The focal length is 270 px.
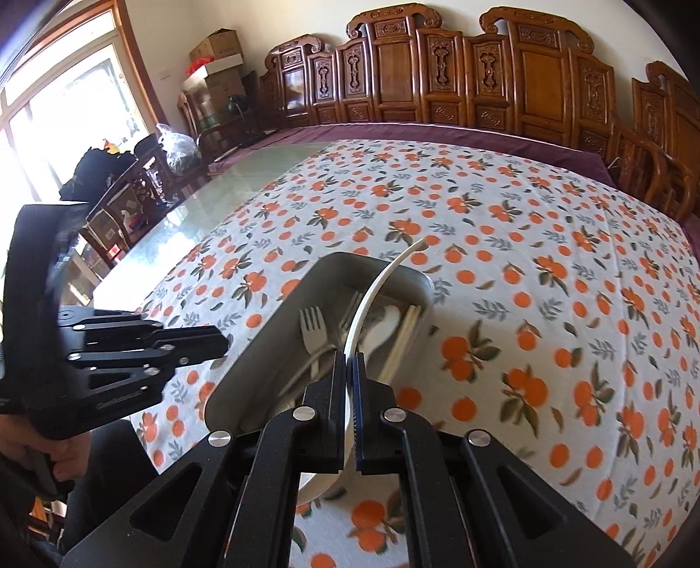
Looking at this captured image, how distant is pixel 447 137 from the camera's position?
85.8 cm

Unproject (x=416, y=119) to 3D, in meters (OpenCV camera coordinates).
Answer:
(0.330, -0.849, 1.076)

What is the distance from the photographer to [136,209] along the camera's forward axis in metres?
1.083

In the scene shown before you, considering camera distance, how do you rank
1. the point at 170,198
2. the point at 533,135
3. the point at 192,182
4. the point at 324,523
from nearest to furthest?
the point at 324,523 < the point at 533,135 < the point at 170,198 < the point at 192,182

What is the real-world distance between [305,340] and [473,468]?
0.739 feet

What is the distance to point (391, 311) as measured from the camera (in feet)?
0.839

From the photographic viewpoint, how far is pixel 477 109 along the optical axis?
87.5 cm

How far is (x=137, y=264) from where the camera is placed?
1.722ft

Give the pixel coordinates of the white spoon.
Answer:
(376, 289)

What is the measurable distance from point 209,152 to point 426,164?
156.8cm

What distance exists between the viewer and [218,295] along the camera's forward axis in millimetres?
358

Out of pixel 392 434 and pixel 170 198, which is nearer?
pixel 392 434

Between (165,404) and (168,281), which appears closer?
(165,404)

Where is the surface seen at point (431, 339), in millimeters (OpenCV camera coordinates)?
(78, 42, 244)

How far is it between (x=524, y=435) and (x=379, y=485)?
0.124 m

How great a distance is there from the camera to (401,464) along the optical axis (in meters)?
0.064

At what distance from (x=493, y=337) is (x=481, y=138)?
951 millimetres

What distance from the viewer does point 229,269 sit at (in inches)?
15.44
